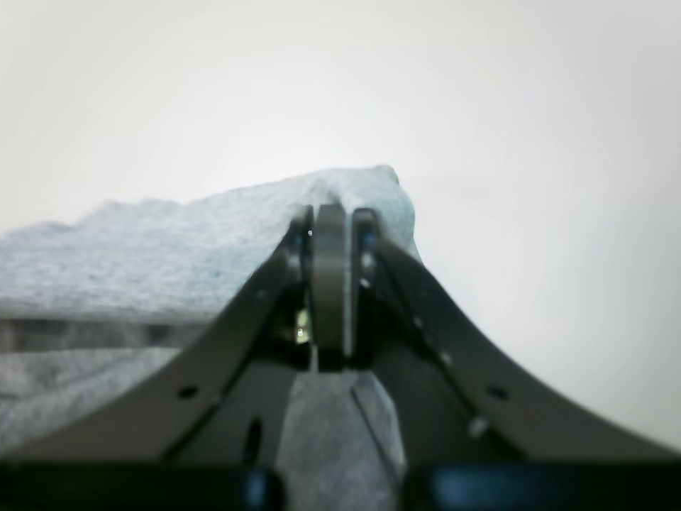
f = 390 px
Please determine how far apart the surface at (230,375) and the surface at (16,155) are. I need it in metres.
0.247m
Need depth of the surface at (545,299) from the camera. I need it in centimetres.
24.5cm
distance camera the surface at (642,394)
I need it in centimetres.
24.4cm
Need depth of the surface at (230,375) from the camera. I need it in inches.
2.5in
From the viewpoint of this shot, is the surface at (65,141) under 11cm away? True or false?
False
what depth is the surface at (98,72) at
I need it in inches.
9.4in
